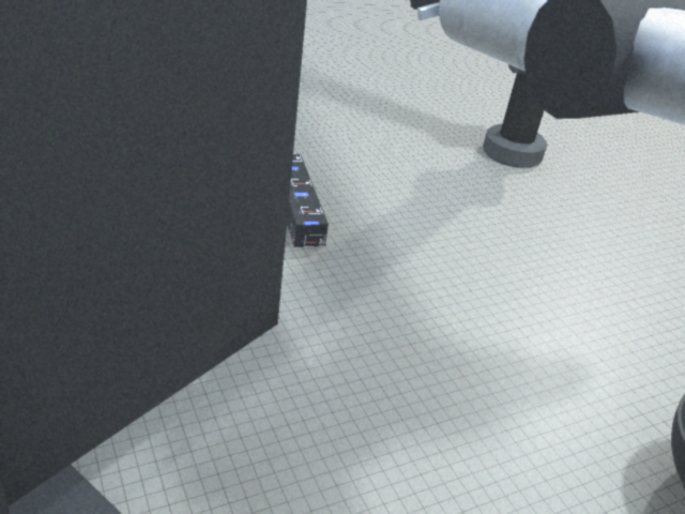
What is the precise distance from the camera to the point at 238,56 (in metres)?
0.446

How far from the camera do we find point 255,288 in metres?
0.588

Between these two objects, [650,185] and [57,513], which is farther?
[650,185]

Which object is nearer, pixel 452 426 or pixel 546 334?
pixel 452 426

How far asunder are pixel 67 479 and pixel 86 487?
1.8cm

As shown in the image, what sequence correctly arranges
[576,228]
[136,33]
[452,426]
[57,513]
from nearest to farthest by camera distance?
[136,33], [57,513], [452,426], [576,228]

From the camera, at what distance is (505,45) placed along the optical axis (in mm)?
559

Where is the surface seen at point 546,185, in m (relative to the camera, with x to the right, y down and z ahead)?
(0.331, -0.115, 1.114)

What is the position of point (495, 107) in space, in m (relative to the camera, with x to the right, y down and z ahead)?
(0.302, -0.296, 1.360)

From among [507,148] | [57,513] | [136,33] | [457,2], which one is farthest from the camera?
[507,148]

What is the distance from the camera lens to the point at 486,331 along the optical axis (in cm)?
79.8

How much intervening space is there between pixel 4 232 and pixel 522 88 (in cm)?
91.0

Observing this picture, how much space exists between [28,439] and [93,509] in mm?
123

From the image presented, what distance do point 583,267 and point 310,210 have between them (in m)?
0.378

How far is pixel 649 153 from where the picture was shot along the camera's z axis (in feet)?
4.166

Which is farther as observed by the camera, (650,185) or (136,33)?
(650,185)

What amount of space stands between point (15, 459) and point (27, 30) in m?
0.278

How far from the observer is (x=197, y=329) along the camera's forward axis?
0.548 meters

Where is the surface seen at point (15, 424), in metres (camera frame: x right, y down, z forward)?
(-0.208, 0.106, 0.436)

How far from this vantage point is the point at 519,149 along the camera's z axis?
3.724 ft

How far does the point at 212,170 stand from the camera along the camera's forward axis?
0.477 metres

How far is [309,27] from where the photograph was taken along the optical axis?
162.6 cm

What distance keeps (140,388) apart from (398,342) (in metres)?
0.324
